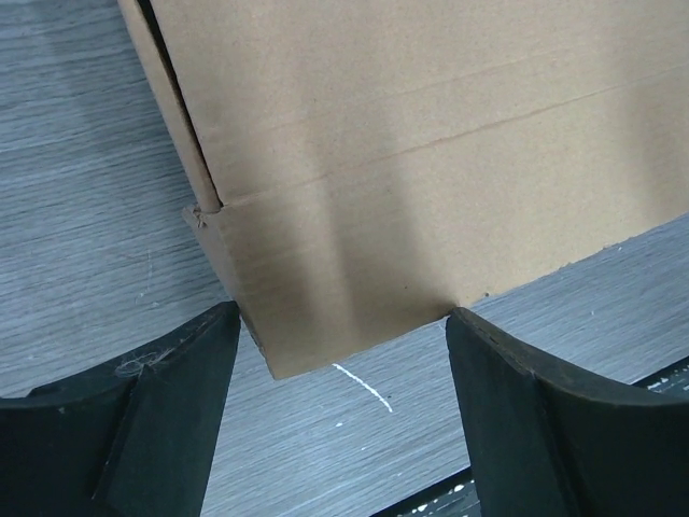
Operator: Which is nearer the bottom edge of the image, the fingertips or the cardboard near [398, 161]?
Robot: the fingertips
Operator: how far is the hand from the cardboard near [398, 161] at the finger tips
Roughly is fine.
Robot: 55 millimetres
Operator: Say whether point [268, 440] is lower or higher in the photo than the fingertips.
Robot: lower
